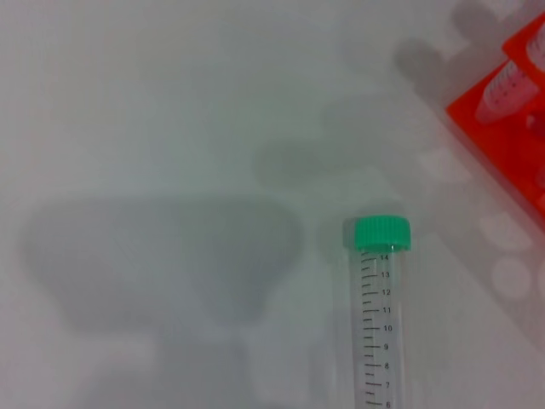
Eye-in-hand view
Depth to the spot at (306, 61), please.
1) 22.6 centimetres
2) 11.1 centimetres
1
What distance is the spot at (492, 371) from the camera at?
1) 19.9 centimetres
2) 3.1 centimetres
3) 5.8 centimetres
4) 10.7 centimetres
1
Could you estimate how far the spot at (507, 335) is from the camera?
1) 35.3 centimetres
2) 61.2 centimetres
3) 106.4 centimetres
4) 20.3 centimetres
4
